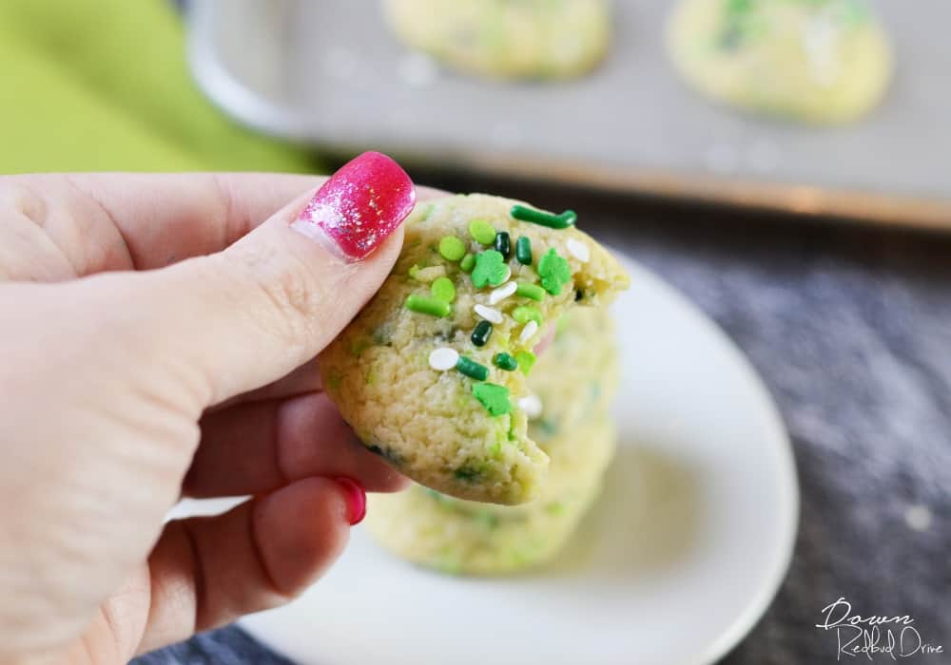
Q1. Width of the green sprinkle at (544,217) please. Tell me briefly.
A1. Close to 2 millimeters.

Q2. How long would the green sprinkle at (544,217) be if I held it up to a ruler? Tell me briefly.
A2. Probably 10 millimeters.

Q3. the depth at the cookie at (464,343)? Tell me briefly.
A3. Roughly 200 millimeters.

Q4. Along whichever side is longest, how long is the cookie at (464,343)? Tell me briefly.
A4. It measures roughly 44 millimeters.

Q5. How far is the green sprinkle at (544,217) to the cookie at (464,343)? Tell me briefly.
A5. It's about 24 millimeters.

